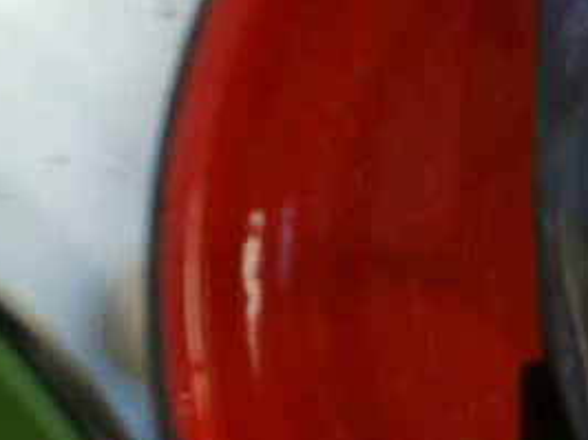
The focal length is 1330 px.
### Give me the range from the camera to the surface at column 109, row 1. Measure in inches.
Maybe 10 inches.

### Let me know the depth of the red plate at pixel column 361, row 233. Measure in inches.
It's 9 inches away.

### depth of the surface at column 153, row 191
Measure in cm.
That's 22 centimeters.

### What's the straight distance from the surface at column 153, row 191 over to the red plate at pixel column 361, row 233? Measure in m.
That's roughly 0.04 meters.

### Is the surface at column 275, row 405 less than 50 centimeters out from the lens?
yes

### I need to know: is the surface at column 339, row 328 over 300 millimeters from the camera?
no

